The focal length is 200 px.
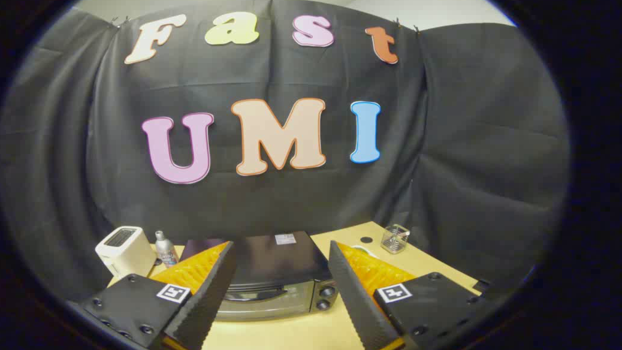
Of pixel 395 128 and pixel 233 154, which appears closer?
pixel 233 154

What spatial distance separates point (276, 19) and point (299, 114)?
0.550 metres

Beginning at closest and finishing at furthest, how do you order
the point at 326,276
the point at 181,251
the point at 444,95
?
the point at 326,276
the point at 181,251
the point at 444,95

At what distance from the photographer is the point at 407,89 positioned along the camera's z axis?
89.0cm

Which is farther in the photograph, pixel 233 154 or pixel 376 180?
pixel 376 180

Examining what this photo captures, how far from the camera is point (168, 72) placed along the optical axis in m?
0.505

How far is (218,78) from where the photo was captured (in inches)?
23.12

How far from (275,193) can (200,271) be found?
67.7 cm

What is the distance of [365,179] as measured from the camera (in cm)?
90.2

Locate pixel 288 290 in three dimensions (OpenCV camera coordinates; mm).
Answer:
(-35, 257, 315)

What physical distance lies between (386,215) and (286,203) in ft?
1.894

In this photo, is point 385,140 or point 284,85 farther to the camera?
point 385,140

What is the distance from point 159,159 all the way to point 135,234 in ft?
1.093

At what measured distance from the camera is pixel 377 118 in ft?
2.829

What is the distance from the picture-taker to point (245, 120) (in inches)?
25.77

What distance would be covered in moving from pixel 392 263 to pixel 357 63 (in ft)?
3.191

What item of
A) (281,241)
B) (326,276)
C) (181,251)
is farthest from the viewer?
(181,251)

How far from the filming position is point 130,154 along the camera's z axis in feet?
1.698

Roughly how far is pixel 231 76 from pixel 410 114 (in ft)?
2.882

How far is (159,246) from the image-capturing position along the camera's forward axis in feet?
1.376

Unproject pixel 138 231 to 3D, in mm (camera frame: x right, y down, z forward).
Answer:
(-553, 227, 431)

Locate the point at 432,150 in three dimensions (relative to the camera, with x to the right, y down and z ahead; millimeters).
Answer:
(685, -144, 945)

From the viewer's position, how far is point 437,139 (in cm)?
90.5
